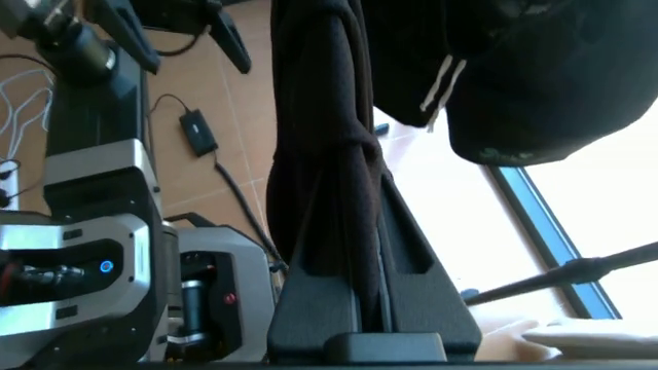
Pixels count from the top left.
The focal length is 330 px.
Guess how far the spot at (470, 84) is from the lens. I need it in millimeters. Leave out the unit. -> 592
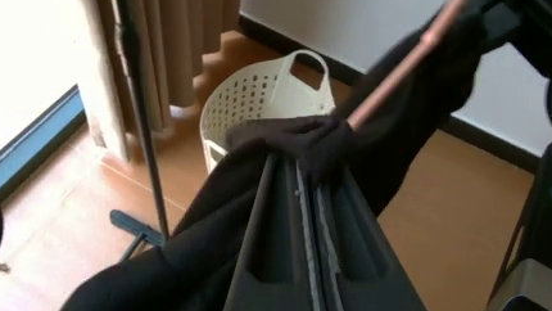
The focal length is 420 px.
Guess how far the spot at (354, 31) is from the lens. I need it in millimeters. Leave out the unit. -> 1601
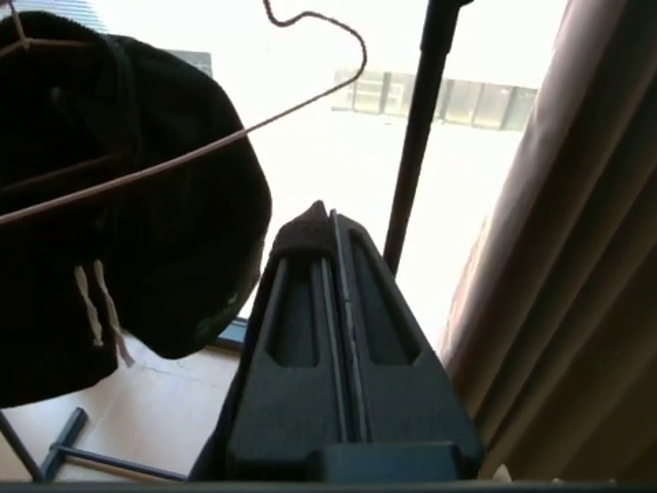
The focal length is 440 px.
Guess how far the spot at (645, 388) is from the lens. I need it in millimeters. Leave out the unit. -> 907
